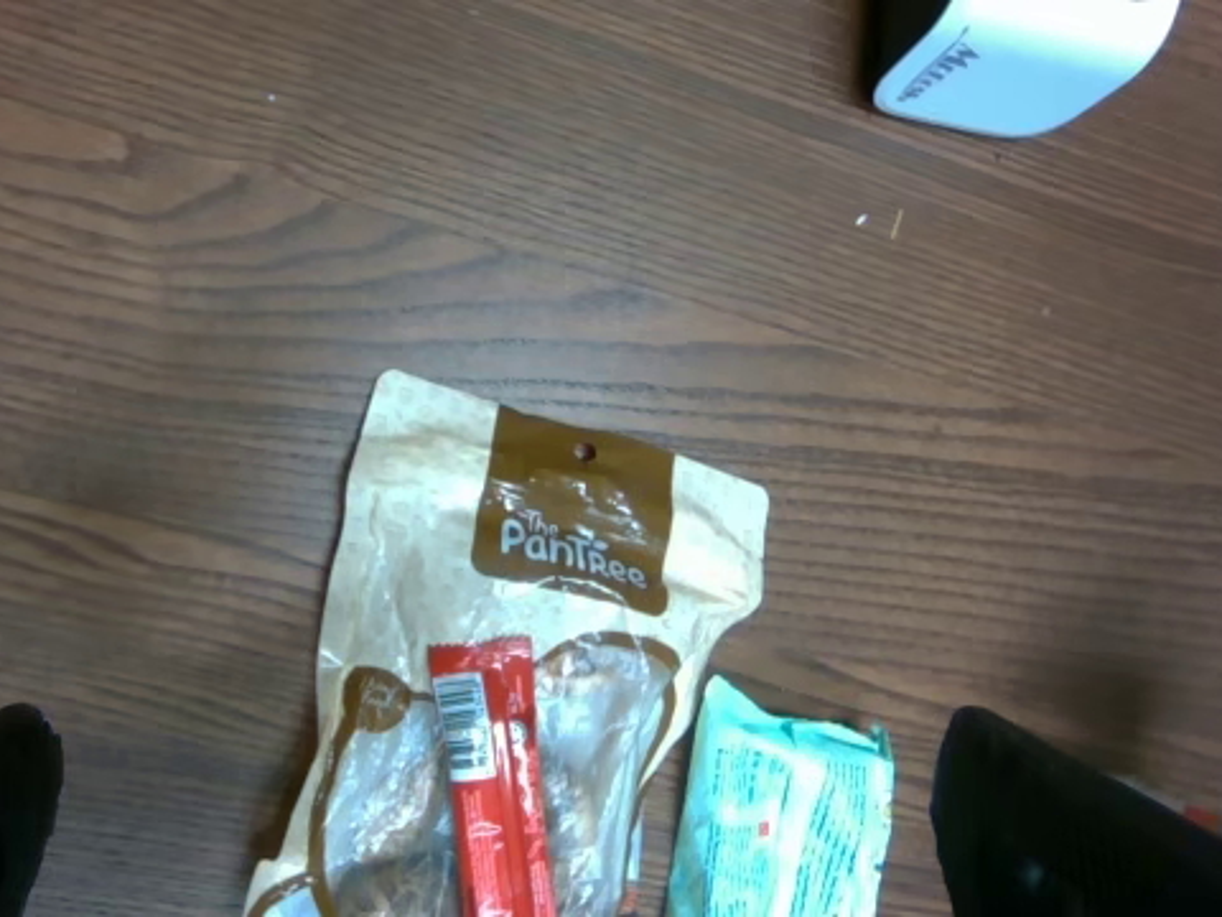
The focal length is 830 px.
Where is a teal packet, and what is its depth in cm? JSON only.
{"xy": [785, 813], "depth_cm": 28.8}
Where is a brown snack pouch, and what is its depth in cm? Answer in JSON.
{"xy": [538, 531], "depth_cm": 27.3}
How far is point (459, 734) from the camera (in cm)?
26.0
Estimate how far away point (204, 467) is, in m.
0.273
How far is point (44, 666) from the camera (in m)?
0.260
